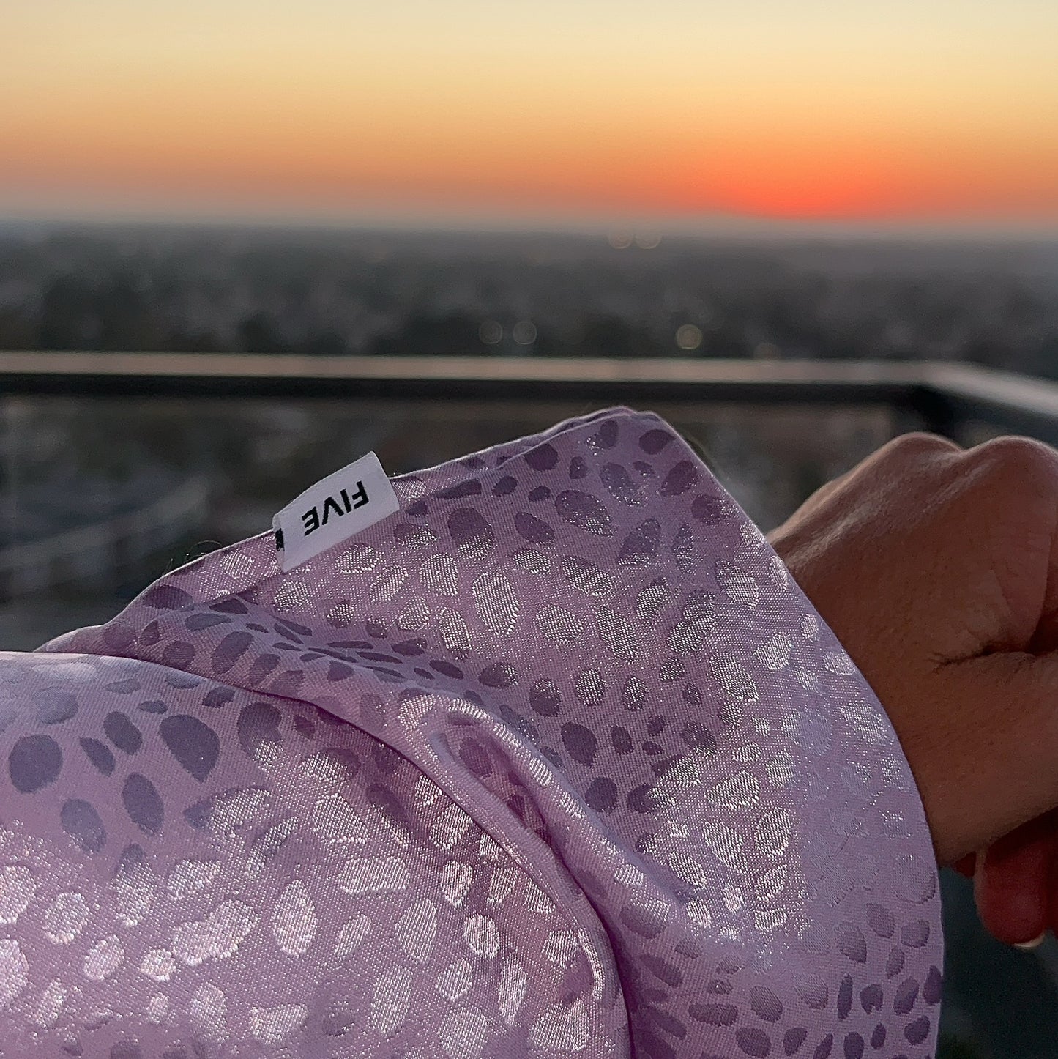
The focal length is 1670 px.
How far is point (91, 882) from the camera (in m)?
0.25
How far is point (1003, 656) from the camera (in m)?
0.30
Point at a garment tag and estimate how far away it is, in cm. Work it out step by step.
Location: (334, 510)
Endpoints: (277, 548), (384, 475)
Apparent size = √((384 - 277)² + (548 - 475)²) = 130 px
True size ≈ 2.3 cm
Depth = focal length · true size / apparent size = 1670 · 2.3 / 130 = 29.5 cm
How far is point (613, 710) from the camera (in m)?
0.29
